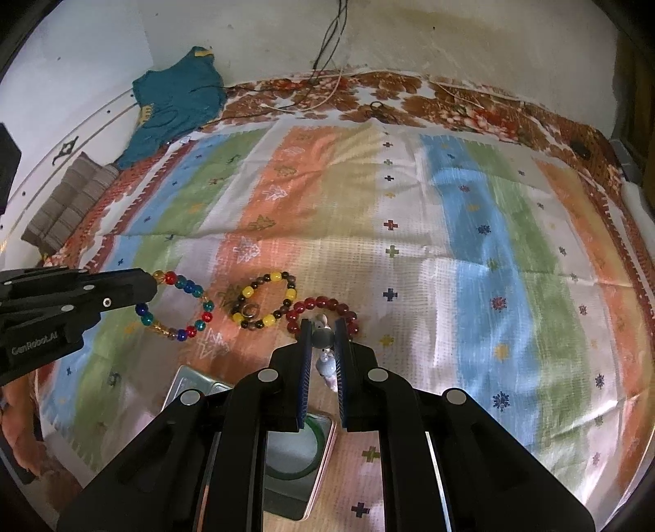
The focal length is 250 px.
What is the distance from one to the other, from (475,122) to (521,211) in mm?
385

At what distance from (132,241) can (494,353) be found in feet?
1.928

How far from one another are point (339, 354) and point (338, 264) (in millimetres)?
217

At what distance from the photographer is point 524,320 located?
0.233 m

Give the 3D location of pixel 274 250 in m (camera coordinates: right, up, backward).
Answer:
(-0.068, 0.022, -0.320)

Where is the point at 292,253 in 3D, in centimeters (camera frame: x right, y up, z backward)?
(-4.3, 1.9, -31.7)

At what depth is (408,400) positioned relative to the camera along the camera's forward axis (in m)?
0.065

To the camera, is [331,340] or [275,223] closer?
[331,340]

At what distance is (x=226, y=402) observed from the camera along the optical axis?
0.068 meters

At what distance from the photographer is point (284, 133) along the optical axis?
1.746ft

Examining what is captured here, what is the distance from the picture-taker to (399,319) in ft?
0.844

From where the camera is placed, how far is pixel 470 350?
8.98 inches

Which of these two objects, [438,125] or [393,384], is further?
[438,125]

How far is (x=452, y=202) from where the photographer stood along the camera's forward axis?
358 mm

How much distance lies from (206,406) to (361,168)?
433 mm

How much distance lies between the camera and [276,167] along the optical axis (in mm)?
444

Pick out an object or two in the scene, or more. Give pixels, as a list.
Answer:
- pale white-and-grey bead bracelet [323,340]

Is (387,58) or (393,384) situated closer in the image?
(393,384)
